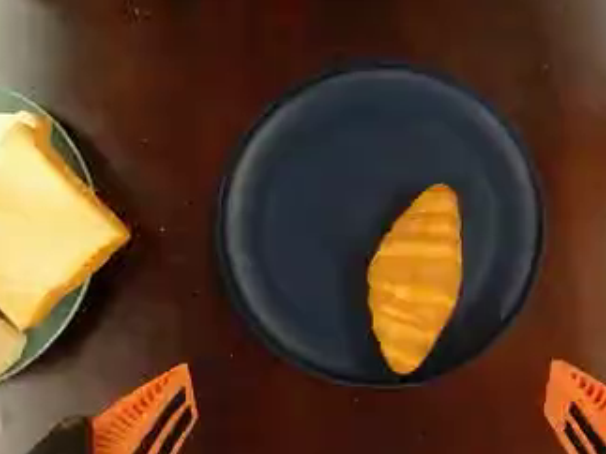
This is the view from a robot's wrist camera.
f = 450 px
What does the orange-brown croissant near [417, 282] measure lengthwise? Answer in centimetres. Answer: 12.9 centimetres or so.
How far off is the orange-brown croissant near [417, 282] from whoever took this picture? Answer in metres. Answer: Estimated at 0.320 metres.
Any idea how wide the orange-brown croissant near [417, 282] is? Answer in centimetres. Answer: Probably around 6.9 centimetres.
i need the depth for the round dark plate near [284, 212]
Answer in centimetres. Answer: Approximately 36.6 centimetres.
